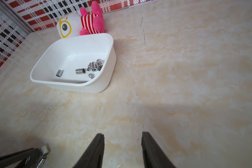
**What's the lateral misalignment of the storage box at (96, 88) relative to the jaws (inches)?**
left: 2.4

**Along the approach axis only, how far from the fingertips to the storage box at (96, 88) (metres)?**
0.145

